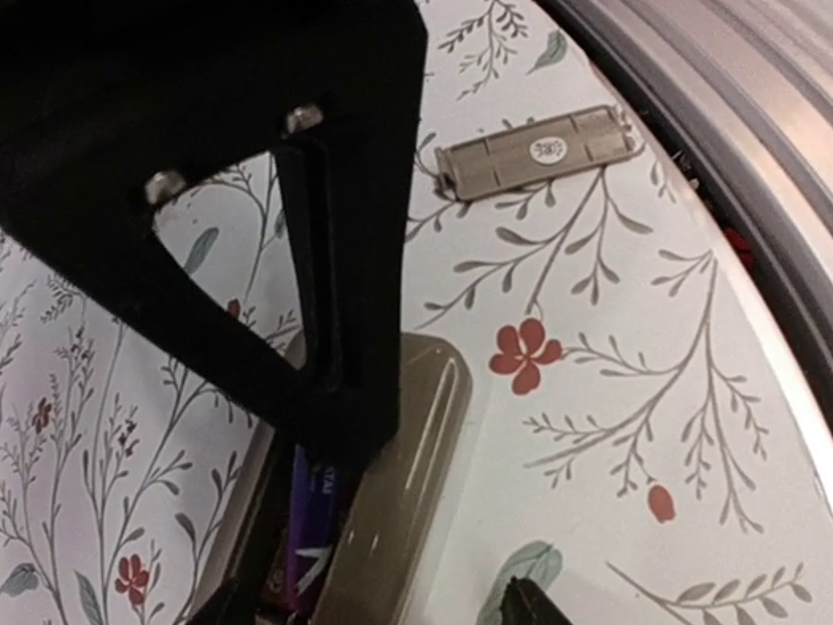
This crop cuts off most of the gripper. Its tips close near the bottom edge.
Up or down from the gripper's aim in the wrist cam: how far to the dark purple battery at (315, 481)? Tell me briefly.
Around 1.6 cm up, I think.
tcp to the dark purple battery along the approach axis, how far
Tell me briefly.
Looks like 1.8 cm.
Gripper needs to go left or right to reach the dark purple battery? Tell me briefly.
Left, judging by the image.
